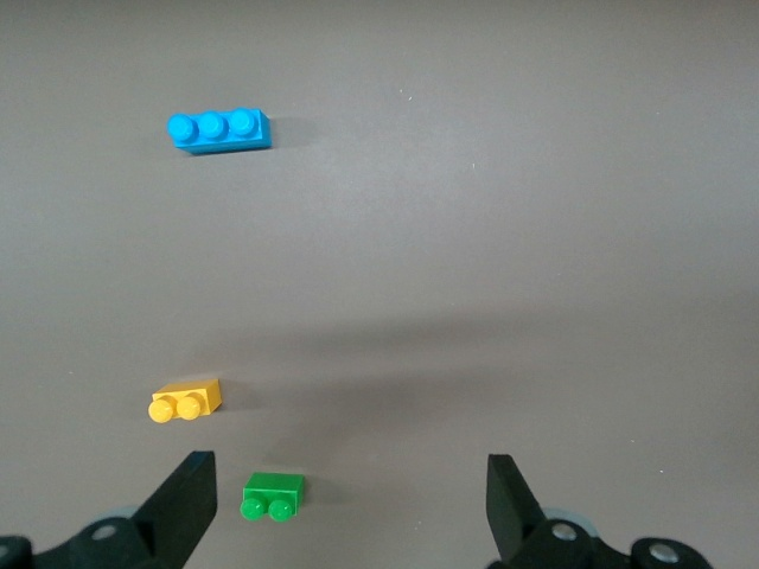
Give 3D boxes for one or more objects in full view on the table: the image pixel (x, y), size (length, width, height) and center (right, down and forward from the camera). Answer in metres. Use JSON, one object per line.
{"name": "blue toy brick", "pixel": [241, 128], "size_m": [0.097, 0.036, 0.054], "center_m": [-0.165, -0.160, 0.492]}
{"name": "yellow toy brick", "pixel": [189, 401], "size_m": [0.070, 0.032, 0.055], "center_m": [-0.219, 0.130, 0.523]}
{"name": "green toy brick", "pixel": [279, 496], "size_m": [0.064, 0.032, 0.055], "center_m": [-0.123, 0.245, 0.533]}

